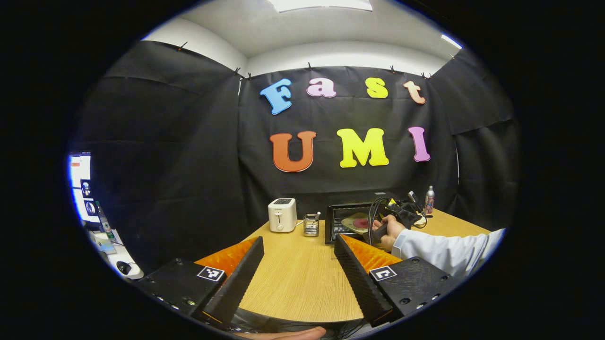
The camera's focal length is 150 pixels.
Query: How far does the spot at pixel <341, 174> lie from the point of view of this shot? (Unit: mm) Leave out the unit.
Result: 917
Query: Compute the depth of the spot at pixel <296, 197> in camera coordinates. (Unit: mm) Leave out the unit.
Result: 949
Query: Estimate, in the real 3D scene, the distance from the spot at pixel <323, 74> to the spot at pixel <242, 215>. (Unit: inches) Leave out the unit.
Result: 54.3
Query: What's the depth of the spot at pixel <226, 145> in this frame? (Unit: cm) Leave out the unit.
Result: 92.1
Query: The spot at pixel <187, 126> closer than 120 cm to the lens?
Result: Yes
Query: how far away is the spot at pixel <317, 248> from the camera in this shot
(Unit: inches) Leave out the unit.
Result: 19.3
